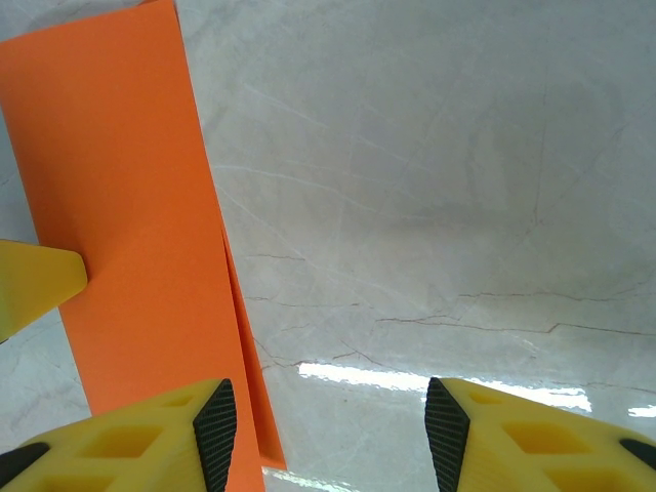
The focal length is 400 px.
pixel [276, 296] range from camera ... 15 cm
pixel [361, 264] range from camera ... 13 cm
pixel [528, 58] distance to camera ... 10 cm
viewer distance to pixel [107, 287] ... 18 cm
distance from camera to pixel [248, 369] ... 16 cm
